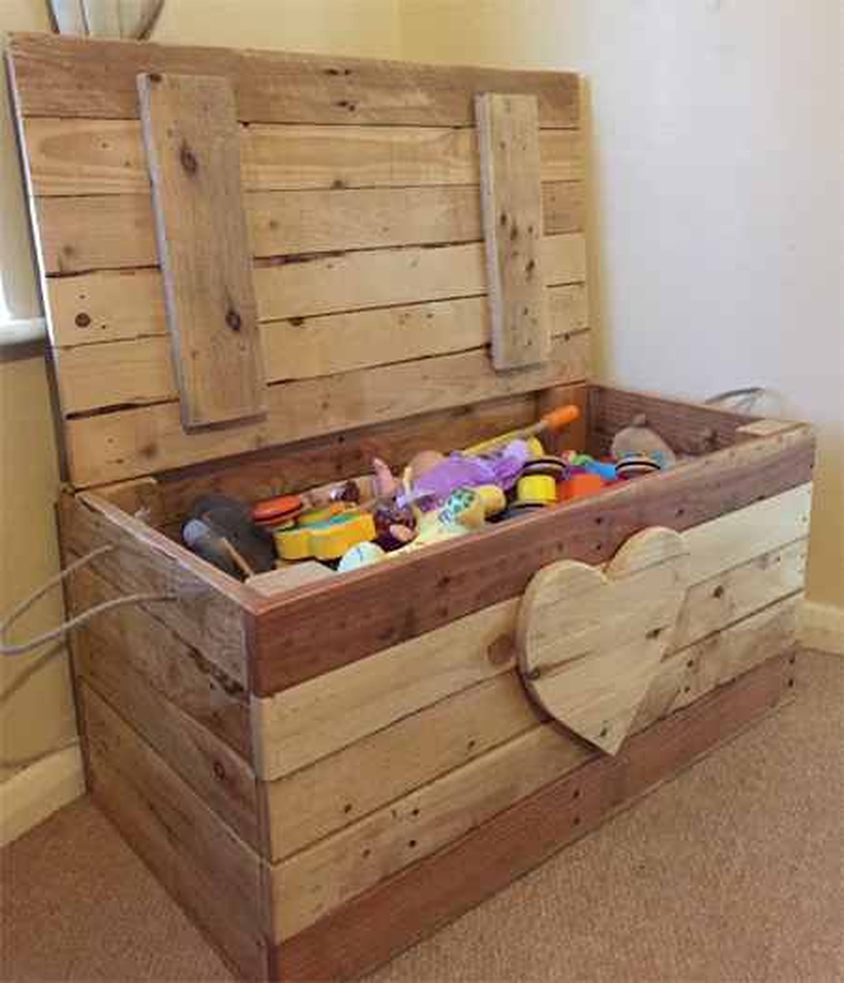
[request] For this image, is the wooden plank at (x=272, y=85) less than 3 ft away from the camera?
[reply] no
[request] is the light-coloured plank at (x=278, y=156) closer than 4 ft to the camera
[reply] no
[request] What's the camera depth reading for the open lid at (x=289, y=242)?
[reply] 7.4 ft
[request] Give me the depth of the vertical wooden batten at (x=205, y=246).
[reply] 7.0 ft
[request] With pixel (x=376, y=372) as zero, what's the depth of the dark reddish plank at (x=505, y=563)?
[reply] -1.3 ft
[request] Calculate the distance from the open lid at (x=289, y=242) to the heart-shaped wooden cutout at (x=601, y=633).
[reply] 2.4 ft
